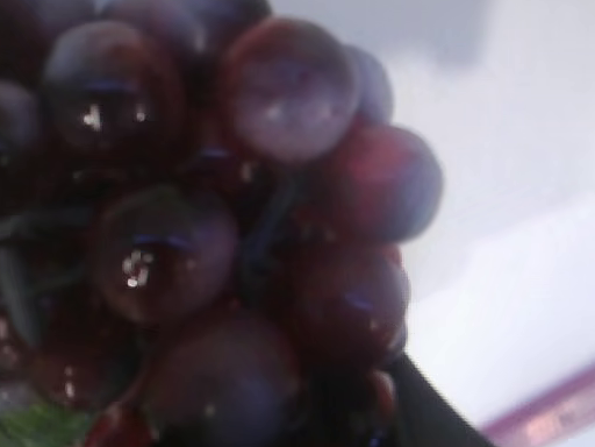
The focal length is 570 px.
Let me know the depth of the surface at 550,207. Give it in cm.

14.8 centimetres.

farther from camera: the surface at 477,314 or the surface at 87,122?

The surface at 477,314.

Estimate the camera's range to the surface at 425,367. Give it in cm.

17.3 centimetres.

